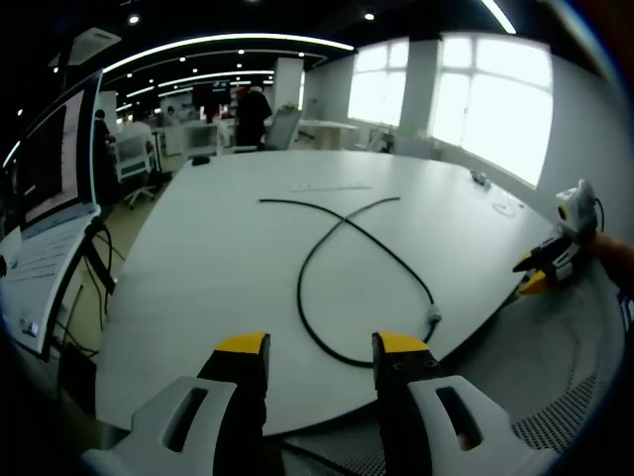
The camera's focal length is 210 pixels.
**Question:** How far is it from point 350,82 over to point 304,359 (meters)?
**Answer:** 4.472 meters

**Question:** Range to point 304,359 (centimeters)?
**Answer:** 21.5 centimeters

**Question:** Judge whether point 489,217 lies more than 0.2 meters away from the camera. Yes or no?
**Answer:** yes

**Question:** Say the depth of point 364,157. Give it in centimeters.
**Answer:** 78.4 centimeters

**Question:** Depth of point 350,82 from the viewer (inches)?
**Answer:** 128.0 inches

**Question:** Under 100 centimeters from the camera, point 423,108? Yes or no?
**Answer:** no

